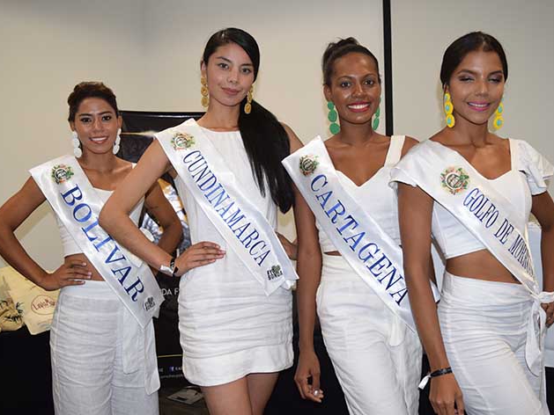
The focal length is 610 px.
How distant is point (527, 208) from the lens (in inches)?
61.6

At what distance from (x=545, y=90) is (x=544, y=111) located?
0.09m

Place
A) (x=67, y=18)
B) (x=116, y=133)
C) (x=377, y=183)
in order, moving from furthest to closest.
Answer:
(x=67, y=18) > (x=116, y=133) > (x=377, y=183)

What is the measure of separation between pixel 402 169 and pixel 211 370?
72 centimetres

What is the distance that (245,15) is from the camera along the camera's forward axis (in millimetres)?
3729

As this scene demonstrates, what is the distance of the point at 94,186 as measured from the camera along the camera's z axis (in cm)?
210

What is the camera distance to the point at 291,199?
1798 millimetres

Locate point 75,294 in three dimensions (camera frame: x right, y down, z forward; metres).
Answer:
(-0.68, 0.29, 2.03)

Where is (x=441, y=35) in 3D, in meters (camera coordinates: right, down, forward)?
(0.80, -0.84, 2.95)

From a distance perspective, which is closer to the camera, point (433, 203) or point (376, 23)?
point (433, 203)

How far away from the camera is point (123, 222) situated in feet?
5.67

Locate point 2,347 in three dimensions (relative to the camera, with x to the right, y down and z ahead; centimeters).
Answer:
(-119, 61, 262)

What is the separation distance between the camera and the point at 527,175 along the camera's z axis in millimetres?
1597

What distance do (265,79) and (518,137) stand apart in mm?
1546

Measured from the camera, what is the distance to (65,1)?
3627mm

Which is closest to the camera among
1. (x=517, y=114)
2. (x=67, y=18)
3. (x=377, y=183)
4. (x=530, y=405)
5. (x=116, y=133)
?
(x=530, y=405)

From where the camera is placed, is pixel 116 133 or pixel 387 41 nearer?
pixel 116 133

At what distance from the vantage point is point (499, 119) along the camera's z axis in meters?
1.70

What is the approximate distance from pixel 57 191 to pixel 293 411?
131cm

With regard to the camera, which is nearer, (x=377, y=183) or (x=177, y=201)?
(x=377, y=183)

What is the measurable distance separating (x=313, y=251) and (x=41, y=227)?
2.29 metres

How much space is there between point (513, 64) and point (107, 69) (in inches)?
96.5

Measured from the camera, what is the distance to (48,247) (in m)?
3.56
